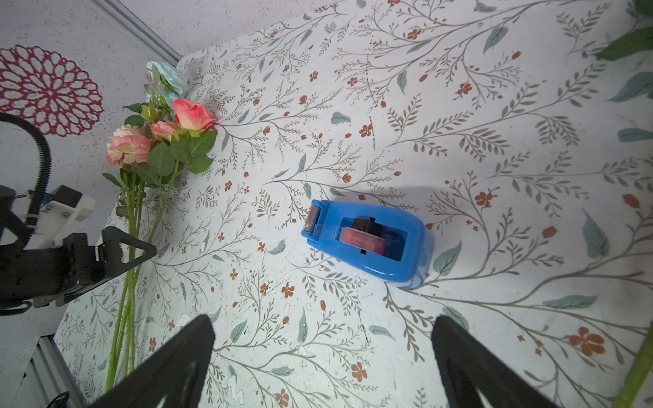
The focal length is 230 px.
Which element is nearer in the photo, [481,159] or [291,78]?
[481,159]

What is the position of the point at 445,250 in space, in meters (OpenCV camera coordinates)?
(0.109, 0.042, 0.205)

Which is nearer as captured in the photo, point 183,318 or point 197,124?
point 183,318

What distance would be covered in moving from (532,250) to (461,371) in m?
0.15

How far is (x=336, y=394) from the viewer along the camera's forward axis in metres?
0.21

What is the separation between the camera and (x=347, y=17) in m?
0.36

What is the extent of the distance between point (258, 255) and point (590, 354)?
0.30 meters

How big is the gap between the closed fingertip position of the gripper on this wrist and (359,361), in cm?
14.9

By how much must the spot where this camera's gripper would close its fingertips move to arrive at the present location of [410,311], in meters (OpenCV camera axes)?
(0.077, 0.043, 0.108)

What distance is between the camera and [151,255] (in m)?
0.36

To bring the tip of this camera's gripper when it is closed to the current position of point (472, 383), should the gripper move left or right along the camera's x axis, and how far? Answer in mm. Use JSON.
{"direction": "right", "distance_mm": 48}

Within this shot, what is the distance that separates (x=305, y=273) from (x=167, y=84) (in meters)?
0.50

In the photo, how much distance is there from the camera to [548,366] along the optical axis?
15.6 cm

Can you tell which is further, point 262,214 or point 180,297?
point 180,297

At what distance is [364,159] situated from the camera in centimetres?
27.2

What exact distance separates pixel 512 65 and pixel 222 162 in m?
0.41

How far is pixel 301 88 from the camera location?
363 millimetres

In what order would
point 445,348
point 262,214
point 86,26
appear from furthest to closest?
point 86,26 → point 262,214 → point 445,348

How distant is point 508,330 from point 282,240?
230mm

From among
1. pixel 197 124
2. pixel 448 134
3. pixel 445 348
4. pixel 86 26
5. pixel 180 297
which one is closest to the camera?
pixel 445 348

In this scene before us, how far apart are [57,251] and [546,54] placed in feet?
1.92

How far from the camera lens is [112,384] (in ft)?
1.16

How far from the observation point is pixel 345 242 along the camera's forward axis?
192mm

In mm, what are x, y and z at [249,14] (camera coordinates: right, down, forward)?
(-158, -368, 485)

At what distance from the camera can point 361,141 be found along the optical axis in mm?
281

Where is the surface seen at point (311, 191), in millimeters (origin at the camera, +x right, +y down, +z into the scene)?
(-16, -10, 294)

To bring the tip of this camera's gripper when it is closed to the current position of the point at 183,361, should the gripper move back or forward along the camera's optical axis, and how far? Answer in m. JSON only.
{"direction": "back", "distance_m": 0.019}
